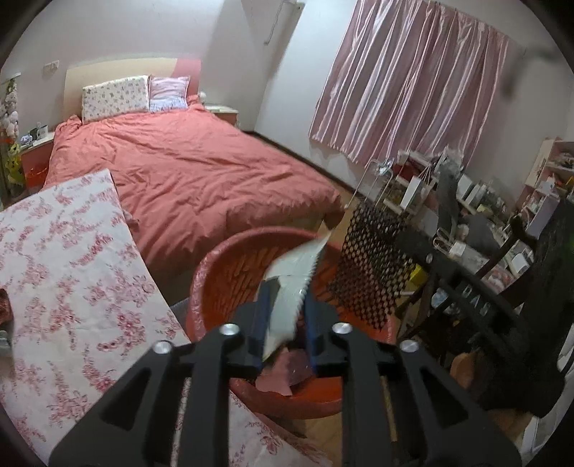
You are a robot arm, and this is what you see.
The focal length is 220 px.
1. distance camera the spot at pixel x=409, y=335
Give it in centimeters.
77.5
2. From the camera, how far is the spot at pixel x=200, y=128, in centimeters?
133.8
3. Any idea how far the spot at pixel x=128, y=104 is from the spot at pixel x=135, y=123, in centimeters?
34.2
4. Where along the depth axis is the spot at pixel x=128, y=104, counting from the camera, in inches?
49.2
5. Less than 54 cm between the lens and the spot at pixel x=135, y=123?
Nope
